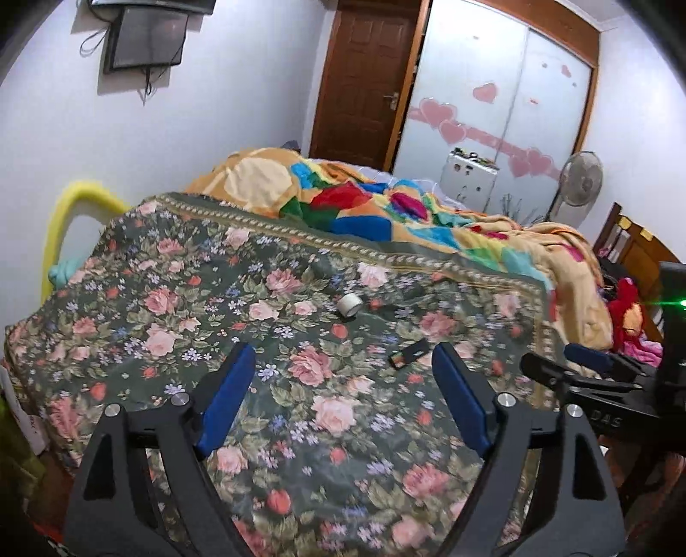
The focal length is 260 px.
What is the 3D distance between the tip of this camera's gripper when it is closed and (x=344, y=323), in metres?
0.285

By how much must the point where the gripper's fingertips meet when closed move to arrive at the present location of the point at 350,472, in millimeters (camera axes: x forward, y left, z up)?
(102, -8, -183)

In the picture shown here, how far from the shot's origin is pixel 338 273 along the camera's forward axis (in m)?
0.461

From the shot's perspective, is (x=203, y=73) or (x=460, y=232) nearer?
(x=460, y=232)

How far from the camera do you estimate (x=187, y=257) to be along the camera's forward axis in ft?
1.492

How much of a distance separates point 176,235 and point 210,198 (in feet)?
0.451

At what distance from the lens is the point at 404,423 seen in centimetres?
29.0

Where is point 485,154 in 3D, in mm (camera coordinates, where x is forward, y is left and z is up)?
(1674, -1100, 947)

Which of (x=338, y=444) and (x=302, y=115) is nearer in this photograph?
(x=338, y=444)

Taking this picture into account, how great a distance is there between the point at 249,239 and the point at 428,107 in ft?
5.999

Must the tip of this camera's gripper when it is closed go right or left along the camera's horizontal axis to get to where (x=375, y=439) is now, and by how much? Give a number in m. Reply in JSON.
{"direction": "right", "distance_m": 0.039}

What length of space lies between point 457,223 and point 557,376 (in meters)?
0.831

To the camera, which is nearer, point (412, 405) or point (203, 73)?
point (412, 405)

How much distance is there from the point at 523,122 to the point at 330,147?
1929 millimetres

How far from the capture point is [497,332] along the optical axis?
412 millimetres

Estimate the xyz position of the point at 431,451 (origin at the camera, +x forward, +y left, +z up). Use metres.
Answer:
(0.261, -0.109, -0.217)

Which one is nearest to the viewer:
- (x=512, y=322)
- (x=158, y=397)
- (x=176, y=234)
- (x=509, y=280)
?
(x=158, y=397)

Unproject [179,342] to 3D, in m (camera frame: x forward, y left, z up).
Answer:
(0.324, 0.242, -0.097)

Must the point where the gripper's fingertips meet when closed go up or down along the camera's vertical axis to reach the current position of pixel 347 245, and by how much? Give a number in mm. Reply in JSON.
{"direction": "up", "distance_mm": 95}

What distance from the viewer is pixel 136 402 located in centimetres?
22.7

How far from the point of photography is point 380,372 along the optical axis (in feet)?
1.147

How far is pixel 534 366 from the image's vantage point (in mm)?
141

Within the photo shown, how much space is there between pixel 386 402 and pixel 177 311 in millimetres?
344

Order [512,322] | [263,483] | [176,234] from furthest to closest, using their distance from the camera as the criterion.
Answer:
[176,234] > [512,322] > [263,483]

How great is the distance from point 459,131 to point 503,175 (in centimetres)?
49.8

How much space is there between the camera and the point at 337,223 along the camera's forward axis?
0.570 metres

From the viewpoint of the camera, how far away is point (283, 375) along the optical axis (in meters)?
0.321
